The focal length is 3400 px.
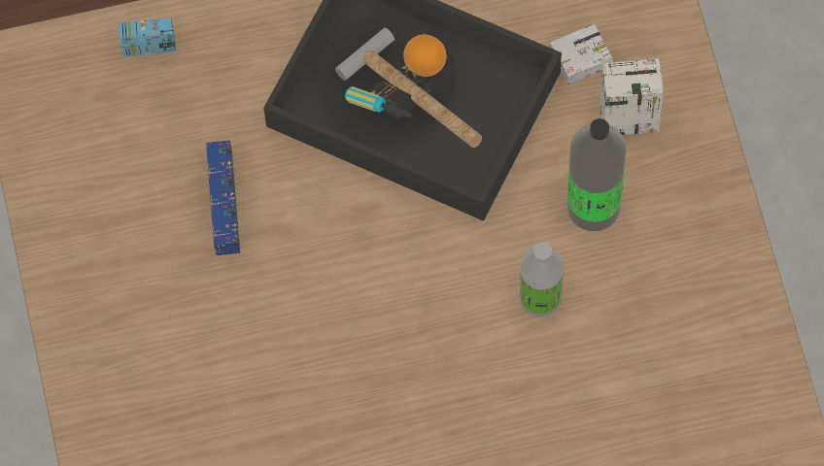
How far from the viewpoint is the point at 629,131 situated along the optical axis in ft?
18.452

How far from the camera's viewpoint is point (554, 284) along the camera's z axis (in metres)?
5.399

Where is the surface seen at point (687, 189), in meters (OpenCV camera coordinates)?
(0.453, -0.071, 5.595)

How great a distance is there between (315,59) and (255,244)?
347 millimetres

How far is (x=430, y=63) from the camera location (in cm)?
557.8

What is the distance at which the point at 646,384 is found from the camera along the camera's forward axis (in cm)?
546.2

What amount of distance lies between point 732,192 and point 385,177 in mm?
571

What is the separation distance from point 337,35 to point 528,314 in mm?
584

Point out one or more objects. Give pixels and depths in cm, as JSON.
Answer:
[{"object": "box", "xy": [223, 197], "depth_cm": 555.5}, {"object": "hammer", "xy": [404, 84], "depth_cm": 560.6}]

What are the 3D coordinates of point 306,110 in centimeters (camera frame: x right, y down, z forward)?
(-17.6, -20.5, 566.1)

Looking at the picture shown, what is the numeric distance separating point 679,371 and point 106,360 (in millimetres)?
925

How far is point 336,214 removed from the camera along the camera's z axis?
5589 mm

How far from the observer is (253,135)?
222.36 inches

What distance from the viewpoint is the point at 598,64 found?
5.654m

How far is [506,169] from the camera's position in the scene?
18.314 feet
